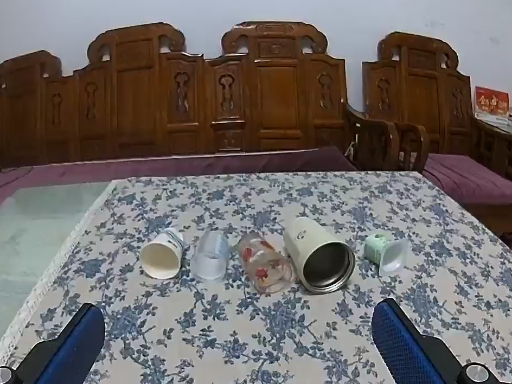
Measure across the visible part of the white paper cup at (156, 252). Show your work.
Actual span ≈ 7.1 cm
Opposite edges: (141, 249), (182, 257)
Apparent span = √((182 − 141)² + (257 − 249)²) = 42 px
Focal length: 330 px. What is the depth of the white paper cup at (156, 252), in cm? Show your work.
Distance from the camera = focal length × actual span / apparent span = 330 × 7.1 / 42 = 55.8 cm
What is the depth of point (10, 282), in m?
0.531
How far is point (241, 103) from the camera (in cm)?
157.2
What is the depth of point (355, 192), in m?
0.858
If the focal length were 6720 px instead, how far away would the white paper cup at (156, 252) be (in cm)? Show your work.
Distance from the camera = focal length × actual span / apparent span = 6720 × 7.1 / 42 = 1136.0 cm
